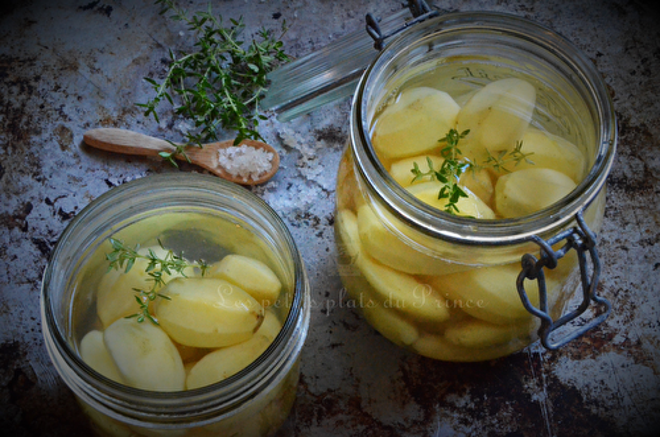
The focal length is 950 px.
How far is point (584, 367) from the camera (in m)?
0.456
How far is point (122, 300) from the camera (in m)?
0.387
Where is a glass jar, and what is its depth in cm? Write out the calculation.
Position in the image: (475, 255)
Endpoints: (454, 361), (499, 15)
Size in pixels = sqrt((499 - 454)^2 + (361 - 15)^2) = 349 px
Real size: about 14.5 cm
Depth = focal length * real size / size in pixels = 950 * 14.5 / 349 = 39.5 cm
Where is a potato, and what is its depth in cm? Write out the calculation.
Position in the image: (489, 292)
Endpoints: (424, 279), (551, 299)
Size in pixels = sqrt((551 - 424)^2 + (299 - 279)^2) = 129 px
Real size: about 5.2 cm
Depth = focal length * real size / size in pixels = 950 * 5.2 / 129 = 38.3 cm
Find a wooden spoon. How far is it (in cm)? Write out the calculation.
Position in the image: (192, 152)
Endpoints: (83, 135), (276, 168)
Size in pixels = sqrt((276 - 83)^2 + (168 - 135)^2) = 196 px
Real size: about 10.2 cm
Depth = focal length * real size / size in pixels = 950 * 10.2 / 196 = 49.4 cm
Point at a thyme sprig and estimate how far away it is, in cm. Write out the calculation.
Position in the image: (462, 167)
Endpoints: (411, 182), (532, 152)
Size in pixels = sqrt((532 - 411)^2 + (182 - 152)^2) = 125 px
Real size: about 5.2 cm
Depth = focal length * real size / size in pixels = 950 * 5.2 / 125 = 39.5 cm
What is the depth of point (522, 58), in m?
0.419
